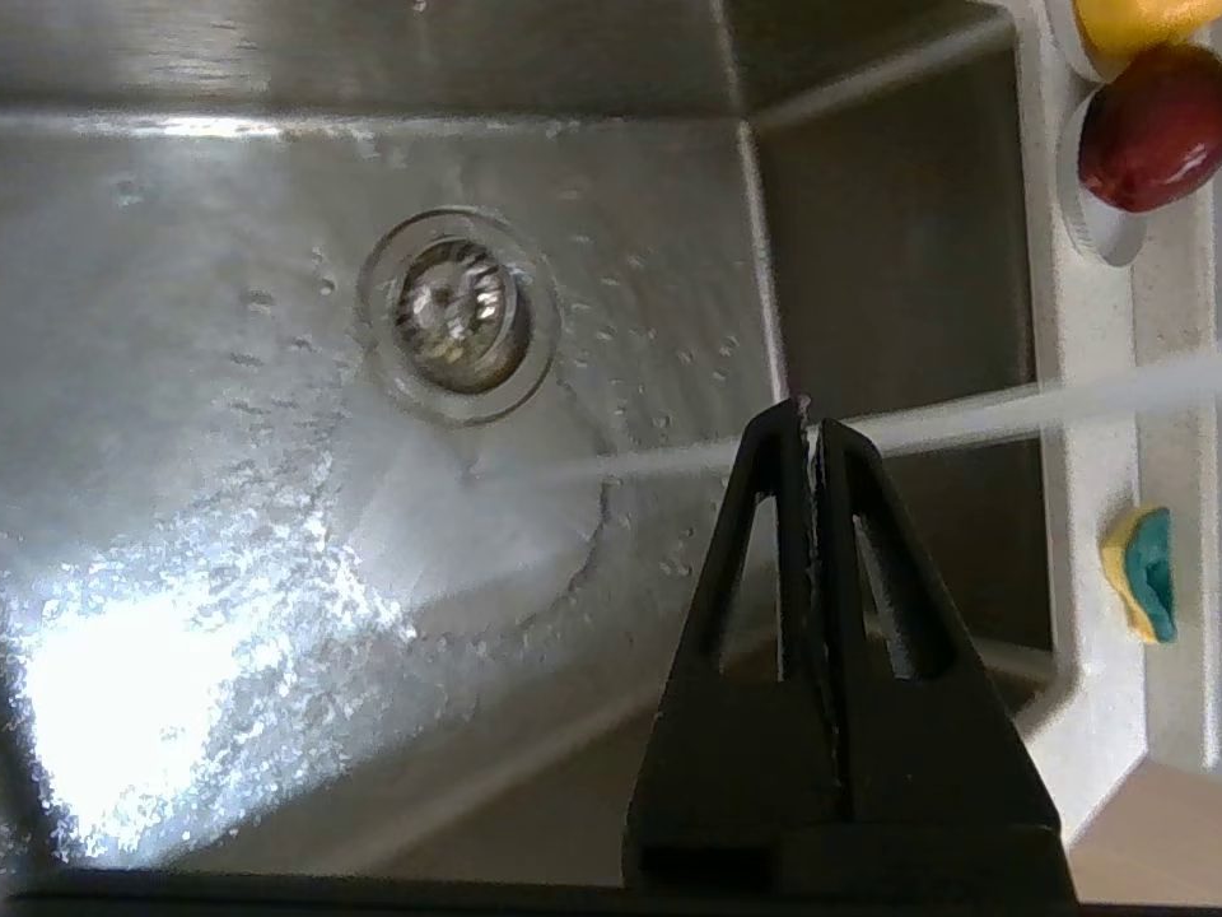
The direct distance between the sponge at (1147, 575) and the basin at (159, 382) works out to 572 millimeters.
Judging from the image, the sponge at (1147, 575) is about 92 millimeters long.
